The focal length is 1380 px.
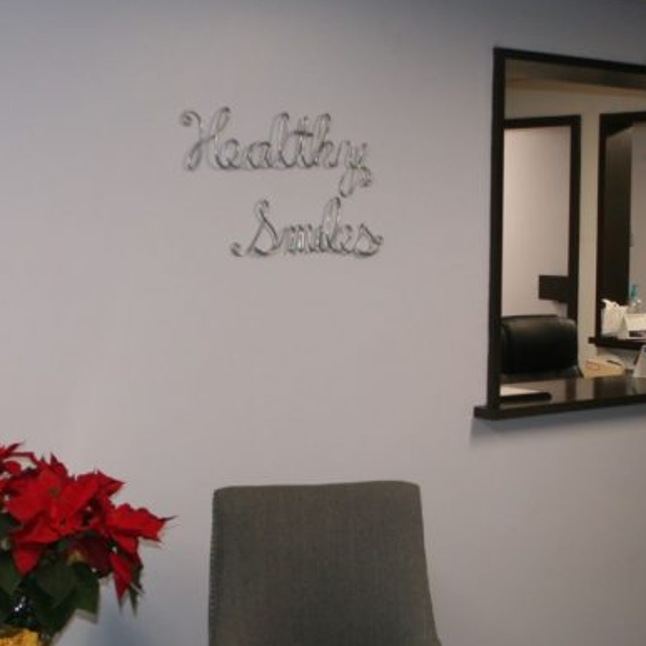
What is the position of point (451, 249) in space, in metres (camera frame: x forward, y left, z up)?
(4.01, -0.37, 0.21)

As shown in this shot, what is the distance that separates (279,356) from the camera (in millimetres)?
3648

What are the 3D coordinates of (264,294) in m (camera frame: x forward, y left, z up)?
(3.60, 0.15, 0.07)

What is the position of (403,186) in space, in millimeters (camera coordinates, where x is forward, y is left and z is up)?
(3877, -223, 381)

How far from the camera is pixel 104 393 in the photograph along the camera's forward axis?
3333 mm

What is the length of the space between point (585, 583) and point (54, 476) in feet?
7.67

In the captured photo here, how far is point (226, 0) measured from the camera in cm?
349

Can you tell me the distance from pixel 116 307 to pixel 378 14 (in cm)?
112

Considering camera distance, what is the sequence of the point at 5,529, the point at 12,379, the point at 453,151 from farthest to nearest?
the point at 453,151, the point at 12,379, the point at 5,529

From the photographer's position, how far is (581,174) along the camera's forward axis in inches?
289

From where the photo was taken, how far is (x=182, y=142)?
342 centimetres

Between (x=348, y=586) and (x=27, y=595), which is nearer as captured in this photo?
(x=27, y=595)

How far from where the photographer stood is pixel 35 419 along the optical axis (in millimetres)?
3232

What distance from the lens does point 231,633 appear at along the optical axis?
3.17 meters

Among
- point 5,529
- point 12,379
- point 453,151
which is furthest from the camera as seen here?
point 453,151

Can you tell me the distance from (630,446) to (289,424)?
139cm

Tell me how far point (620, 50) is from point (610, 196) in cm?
297

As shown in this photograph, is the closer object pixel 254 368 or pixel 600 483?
pixel 254 368

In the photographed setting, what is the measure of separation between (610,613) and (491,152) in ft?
5.17

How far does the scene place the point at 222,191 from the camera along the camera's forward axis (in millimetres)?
3502

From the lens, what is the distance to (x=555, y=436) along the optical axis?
4.30 meters

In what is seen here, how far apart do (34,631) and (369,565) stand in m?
0.94

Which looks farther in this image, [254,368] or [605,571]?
[605,571]
